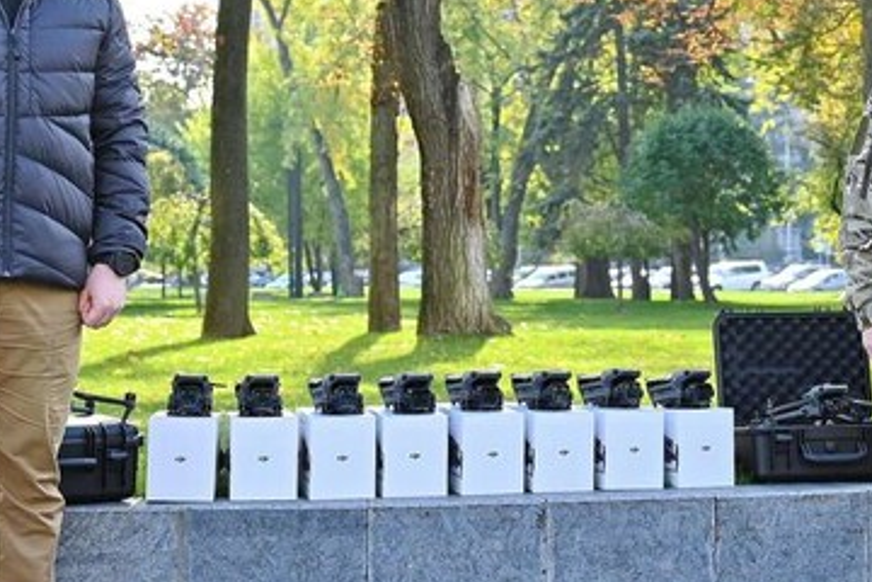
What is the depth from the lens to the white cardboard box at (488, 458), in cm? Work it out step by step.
Edges: (488, 411), (488, 496)
Physical size across the line of sight ≈ 27.1 cm
Size in pixels = 496 - 411 = 85 px
Focal length ≈ 1940 px
Depth = focal length · physical size / size in pixels = 1940 · 27.1 / 85 = 618.5 cm
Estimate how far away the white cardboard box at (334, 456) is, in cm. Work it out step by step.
Edges: (339, 415), (339, 501)
Physical size across the line of sight ≈ 27.0 cm
Size in pixels = 501 - 415 = 86 px
Depth = focal length · physical size / size in pixels = 1940 · 27.0 / 86 = 609.1 cm
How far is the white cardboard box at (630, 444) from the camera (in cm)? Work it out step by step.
Edges: (630, 409), (630, 491)
Physical size across the line of sight ≈ 26.5 cm
Size in pixels = 491 - 409 = 82 px
Depth = focal length · physical size / size in pixels = 1940 · 26.5 / 82 = 627.0 cm
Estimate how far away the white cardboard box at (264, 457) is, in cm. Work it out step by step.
Edges: (264, 416), (264, 502)
Physical size across the line of sight ≈ 26.5 cm
Size in pixels = 502 - 416 = 86 px
Depth = focal length · physical size / size in pixels = 1940 · 26.5 / 86 = 597.8 cm
